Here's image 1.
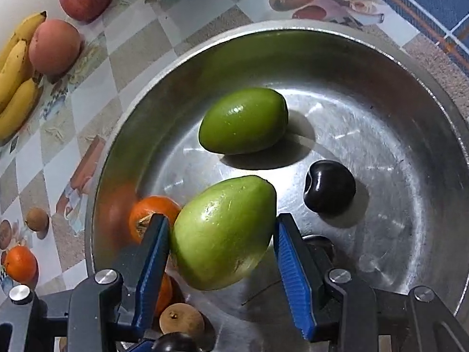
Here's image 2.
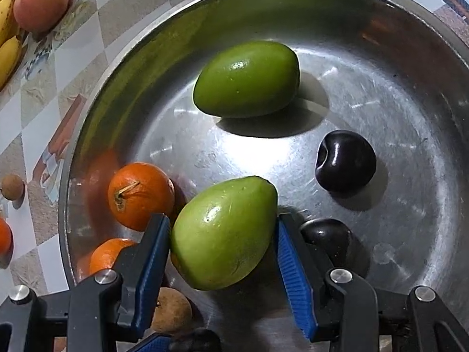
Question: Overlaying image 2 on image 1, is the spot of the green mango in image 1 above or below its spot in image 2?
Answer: Below

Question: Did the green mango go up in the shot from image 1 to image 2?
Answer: Yes

